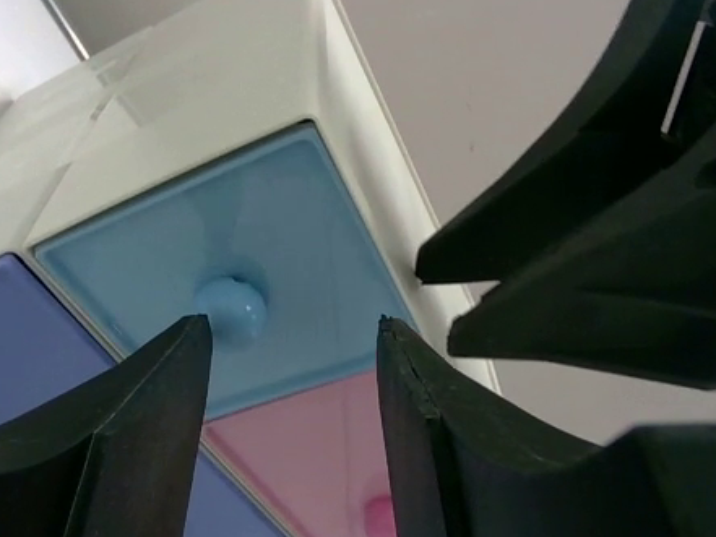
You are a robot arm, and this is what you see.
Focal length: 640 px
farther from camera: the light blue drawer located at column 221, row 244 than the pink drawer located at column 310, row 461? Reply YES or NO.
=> NO
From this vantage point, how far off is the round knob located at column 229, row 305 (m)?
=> 0.149
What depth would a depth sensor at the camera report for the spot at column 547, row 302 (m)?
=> 0.183
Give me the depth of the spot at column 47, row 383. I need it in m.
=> 0.168
